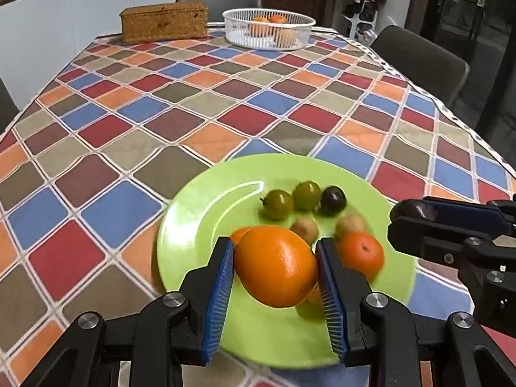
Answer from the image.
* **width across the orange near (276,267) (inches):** 1.2
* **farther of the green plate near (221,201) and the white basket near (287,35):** white basket
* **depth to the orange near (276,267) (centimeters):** 10.4
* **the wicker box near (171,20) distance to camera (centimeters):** 70.5
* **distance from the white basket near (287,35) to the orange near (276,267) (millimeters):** 712
